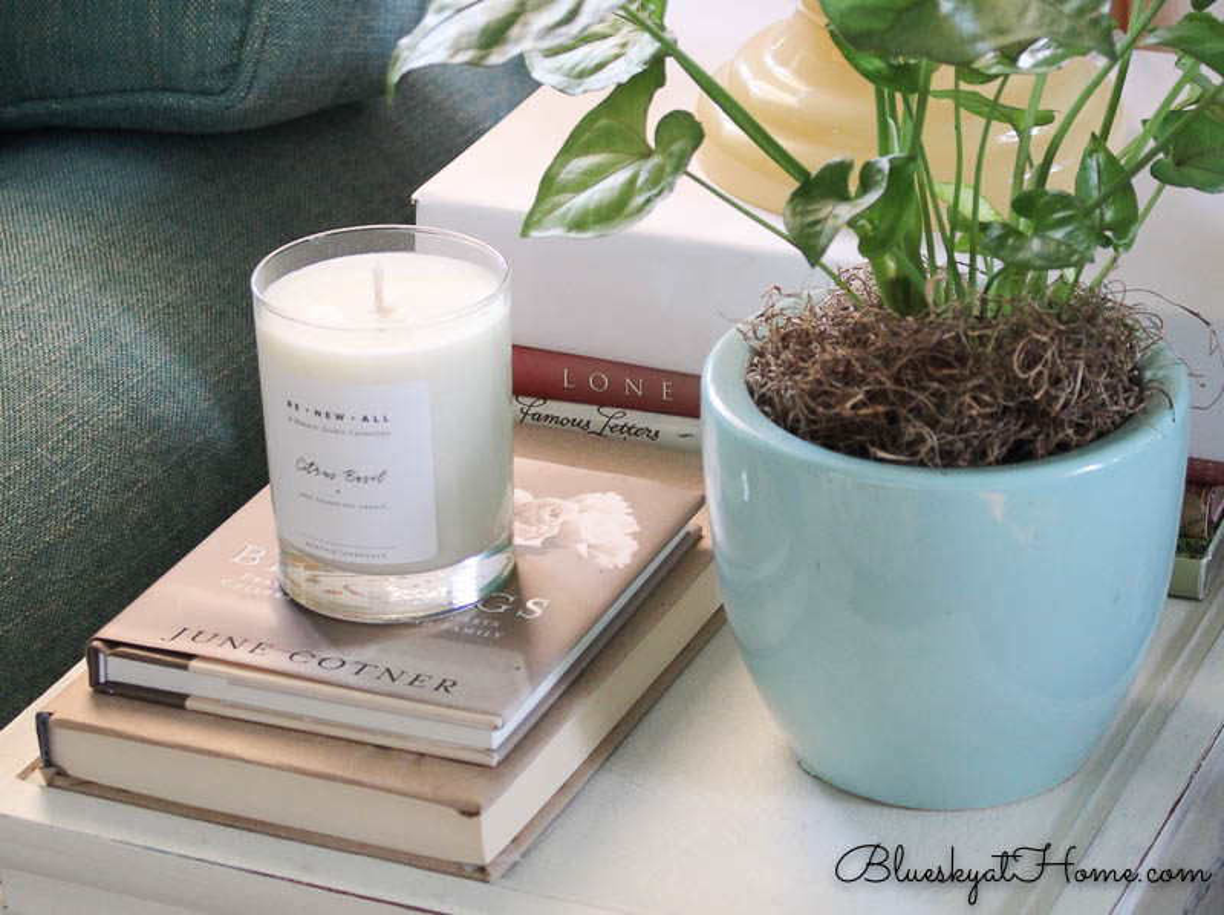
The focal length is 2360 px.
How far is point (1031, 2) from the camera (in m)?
0.558
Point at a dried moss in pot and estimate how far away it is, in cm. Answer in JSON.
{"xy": [947, 377], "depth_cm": 67.7}
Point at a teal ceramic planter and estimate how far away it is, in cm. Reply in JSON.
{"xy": [941, 597], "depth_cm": 67.9}
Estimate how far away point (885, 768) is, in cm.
73.1
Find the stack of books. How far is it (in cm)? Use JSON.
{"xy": [395, 692], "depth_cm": 72.3}
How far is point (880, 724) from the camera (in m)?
0.715
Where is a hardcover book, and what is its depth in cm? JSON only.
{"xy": [386, 778], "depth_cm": 71.4}
